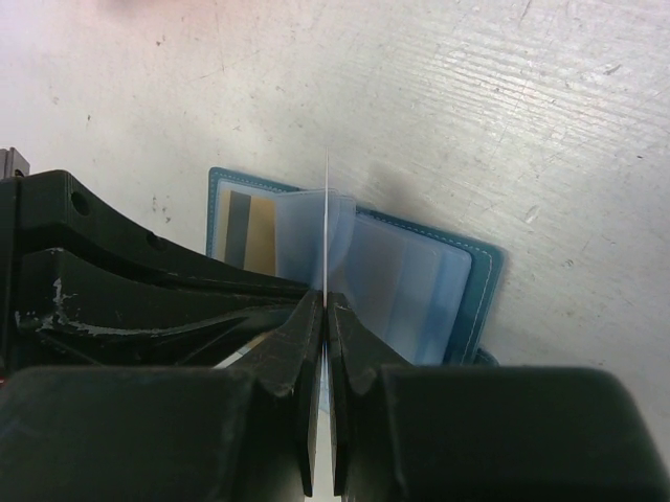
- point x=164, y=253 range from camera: 0.152 m
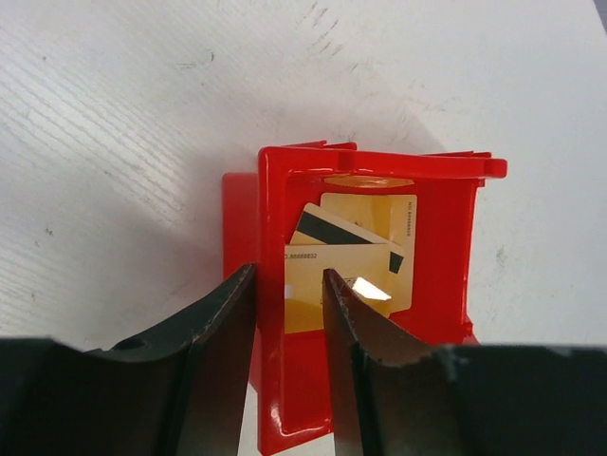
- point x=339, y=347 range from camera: 0.074 m
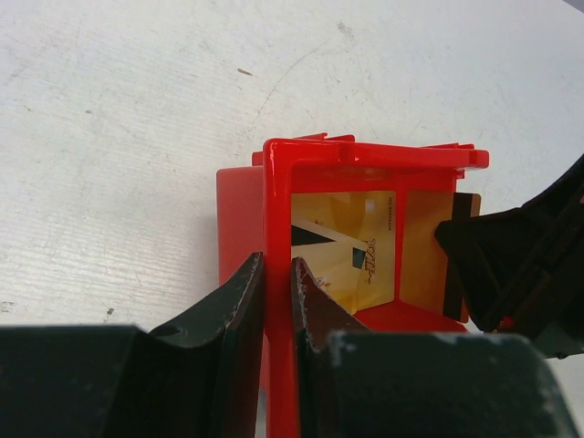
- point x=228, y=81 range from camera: 0.289 m
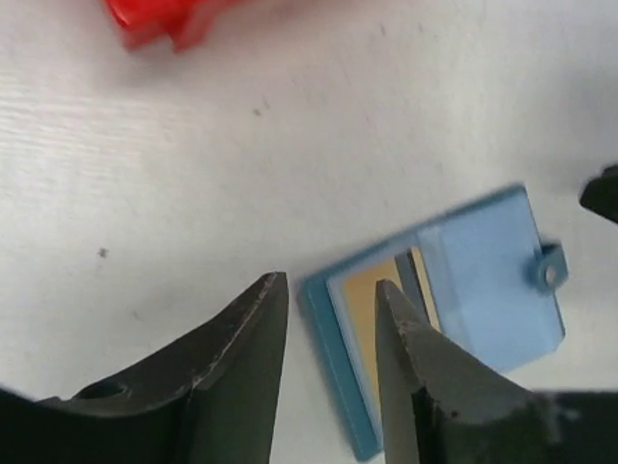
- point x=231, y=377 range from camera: 0.084 m
